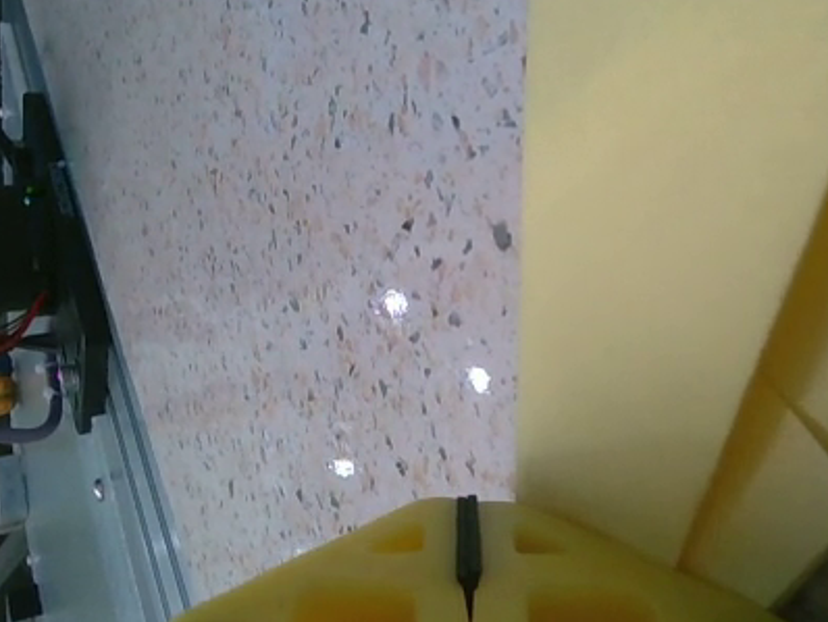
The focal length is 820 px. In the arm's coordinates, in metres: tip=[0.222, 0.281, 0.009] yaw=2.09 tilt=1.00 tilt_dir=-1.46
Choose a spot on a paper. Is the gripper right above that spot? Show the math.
Paper: at (731, 48)
Going straight down, the gripper lands at: (537, 524)
Gap right in the image: about 0.033 m
Gap up in the image: about 0.052 m
Image right, in the arm's axes = (cos(yaw), sin(yaw)) = (cos(2.09), sin(2.09)) = (-0.496, 0.868)
Image up, in the arm's axes = (-sin(yaw), cos(yaw)) = (-0.868, -0.496)
Move = gap right * image right + gap up * image up = 0.033 * (-0.496, 0.868) + 0.052 * (-0.868, -0.496) = (-0.062, 0.003) m
Target = tip + move = (0.222, 0.281) + (-0.062, 0.003) = (0.160, 0.284) m
Length of the move = sqrt((-0.062)^2 + 0.003^2) = 0.062 m
Lined up (within 0.02 m)? 0.062 >= 0.02, so no
